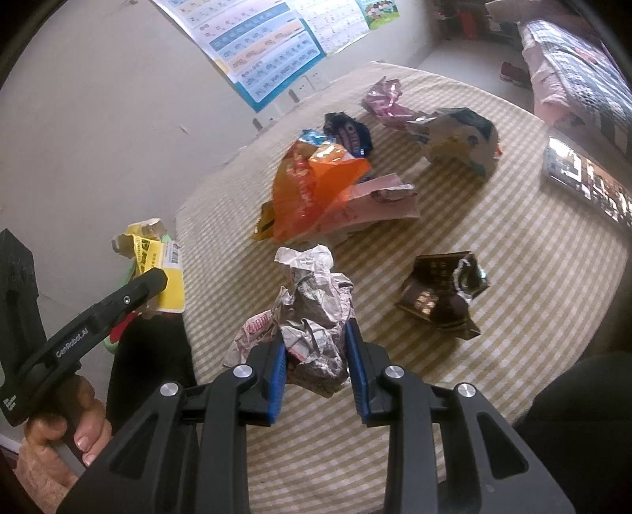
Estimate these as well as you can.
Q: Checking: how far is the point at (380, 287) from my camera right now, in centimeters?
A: 19.1 cm
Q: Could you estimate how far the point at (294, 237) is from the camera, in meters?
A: 0.194 m
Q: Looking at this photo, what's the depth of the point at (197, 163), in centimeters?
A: 57.5 cm
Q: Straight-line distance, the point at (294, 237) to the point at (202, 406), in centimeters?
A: 15.0 cm
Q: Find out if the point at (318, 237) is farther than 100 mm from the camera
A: yes
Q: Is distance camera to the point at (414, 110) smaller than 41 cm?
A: yes
